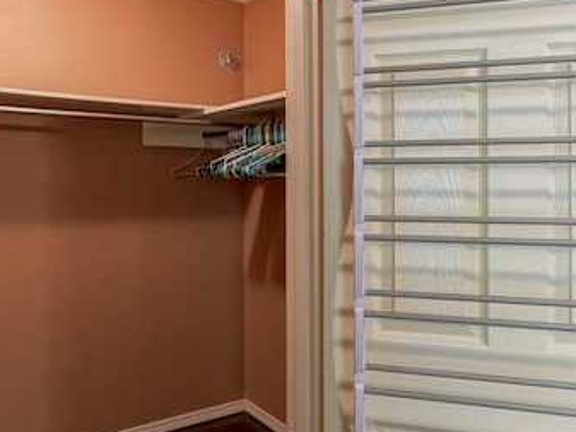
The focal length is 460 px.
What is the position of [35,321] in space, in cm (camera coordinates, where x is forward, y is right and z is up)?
(222, -130, -55)

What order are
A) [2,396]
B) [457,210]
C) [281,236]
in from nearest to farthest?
1. [457,210]
2. [2,396]
3. [281,236]

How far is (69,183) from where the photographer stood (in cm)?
229

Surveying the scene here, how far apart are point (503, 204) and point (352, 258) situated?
345mm

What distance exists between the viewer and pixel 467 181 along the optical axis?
3.76 feet

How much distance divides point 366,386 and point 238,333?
1958 millimetres

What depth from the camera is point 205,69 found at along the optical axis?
111 inches

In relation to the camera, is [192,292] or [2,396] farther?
[192,292]

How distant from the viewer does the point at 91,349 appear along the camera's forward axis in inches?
95.7

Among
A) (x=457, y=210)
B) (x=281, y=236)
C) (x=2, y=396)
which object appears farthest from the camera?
(x=281, y=236)

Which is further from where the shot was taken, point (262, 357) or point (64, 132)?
point (262, 357)

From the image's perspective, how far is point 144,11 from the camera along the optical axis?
2529 mm

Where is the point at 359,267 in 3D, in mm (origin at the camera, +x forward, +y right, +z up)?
(1125, 151, -113)

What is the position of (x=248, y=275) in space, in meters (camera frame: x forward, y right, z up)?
(2.99, -0.27, -0.37)

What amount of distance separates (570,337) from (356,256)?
0.46m

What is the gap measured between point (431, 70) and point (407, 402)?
77 cm

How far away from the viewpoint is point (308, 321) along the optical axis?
1266 mm

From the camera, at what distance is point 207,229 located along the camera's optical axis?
2.83 meters

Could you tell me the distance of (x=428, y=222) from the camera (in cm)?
115

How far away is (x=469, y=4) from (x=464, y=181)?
1.28 feet

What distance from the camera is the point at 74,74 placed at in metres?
2.30

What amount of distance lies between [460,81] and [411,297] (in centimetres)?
49

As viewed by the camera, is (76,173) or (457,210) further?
(76,173)
